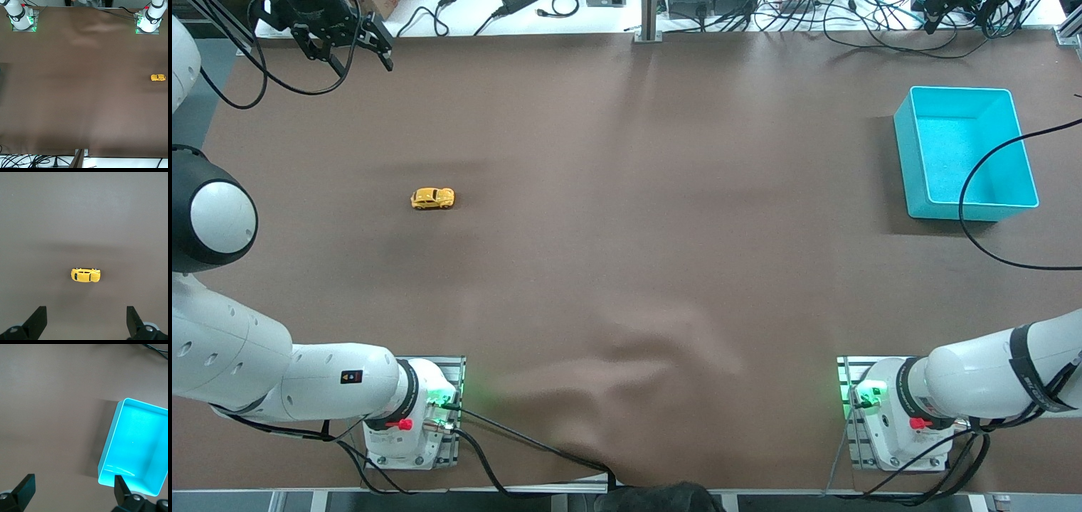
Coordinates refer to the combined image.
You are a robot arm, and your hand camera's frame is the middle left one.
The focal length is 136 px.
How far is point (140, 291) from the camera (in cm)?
53.2
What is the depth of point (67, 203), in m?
0.440
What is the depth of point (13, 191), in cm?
42.5
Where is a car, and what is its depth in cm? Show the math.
Location: (85, 275)
Edge pixels: (70, 274), (100, 275)
Apparent size = sqrt((100 - 70)^2 + (275 - 274)^2) = 30 px
Real size ≈ 10.5 cm
Distance = focal length * real size / apparent size = 136 * 10.5 / 30 = 47.6 cm
